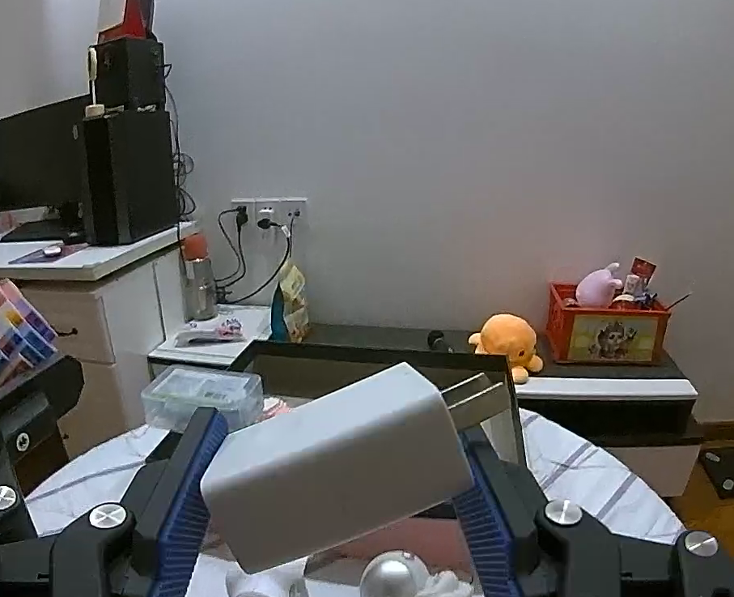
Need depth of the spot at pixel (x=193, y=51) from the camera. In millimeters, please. 1372 millimeters
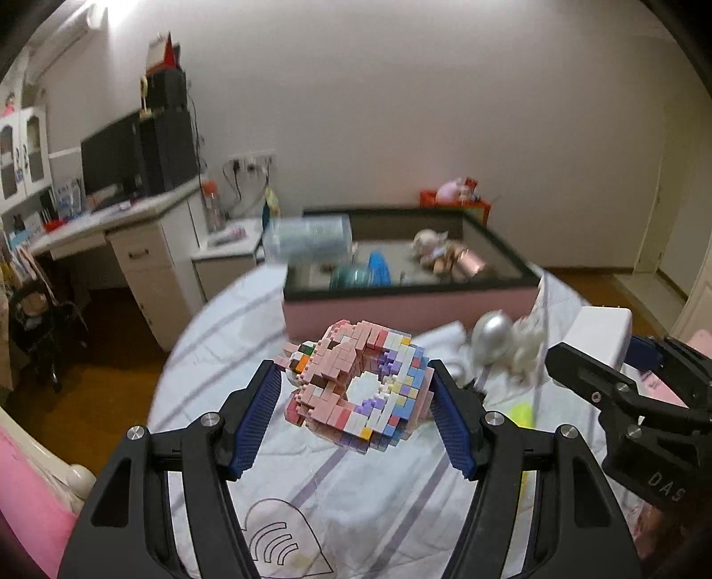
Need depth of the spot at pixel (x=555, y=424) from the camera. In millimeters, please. 167 millimeters
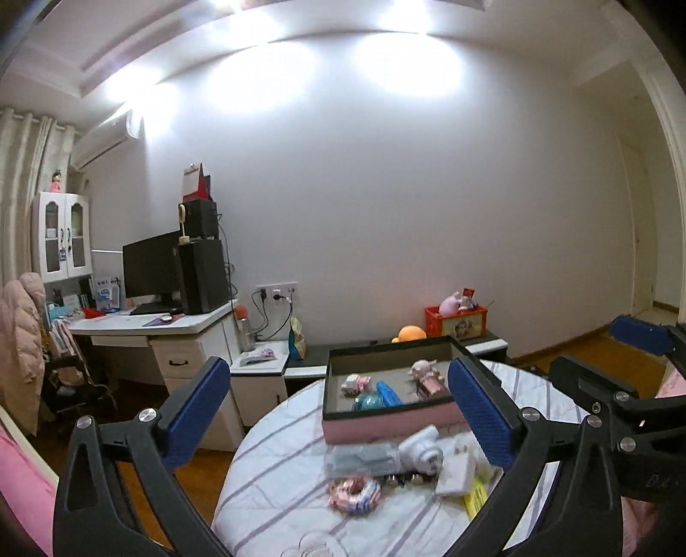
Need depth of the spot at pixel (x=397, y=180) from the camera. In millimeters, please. 1431 millimeters
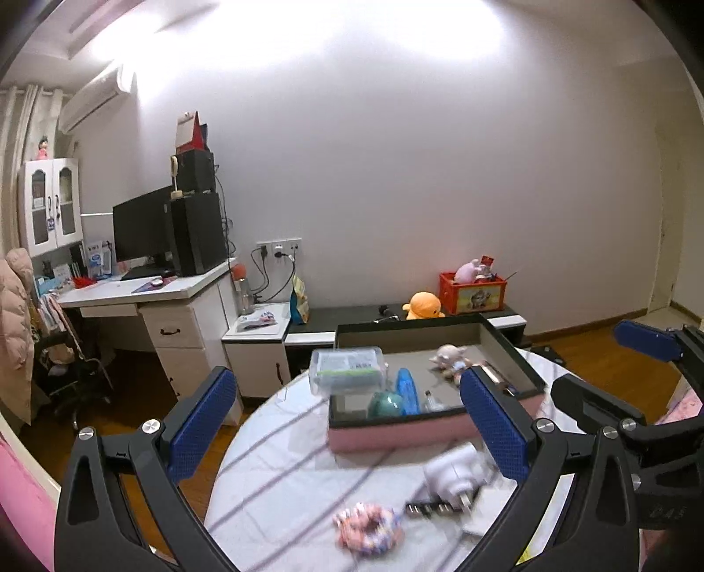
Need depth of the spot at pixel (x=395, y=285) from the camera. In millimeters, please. 1470 millimeters
